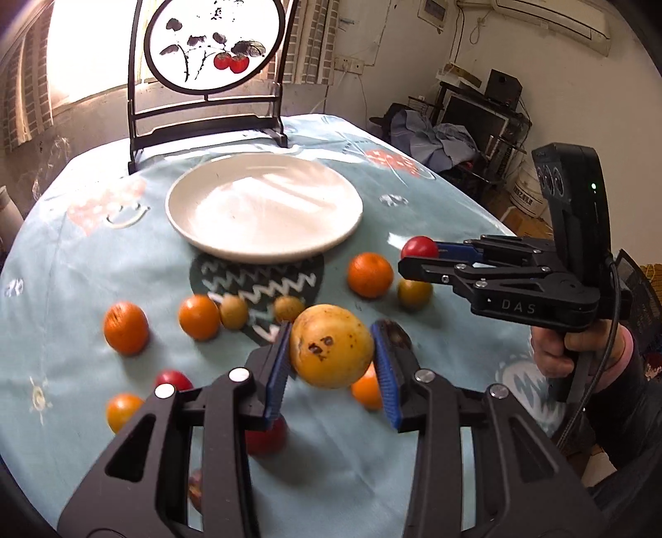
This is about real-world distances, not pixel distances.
[request] Give an estimate of the distance between the point at (348, 169) and the point at (355, 412).
[reply] 0.408 m
[request] Give an estimate of the distance between the point at (516, 231) and the point at (485, 195).
[reply] 0.261 m
[request] Give an estimate of the distance between the point at (504, 175) and the point at (252, 286).
[reply] 1.436 m
[request] How far back from the lens is the point at (516, 231)?
[reply] 1.025 m
[request] how much farther is the point at (485, 195) compared to the point at (348, 169)
[reply] 0.696 m
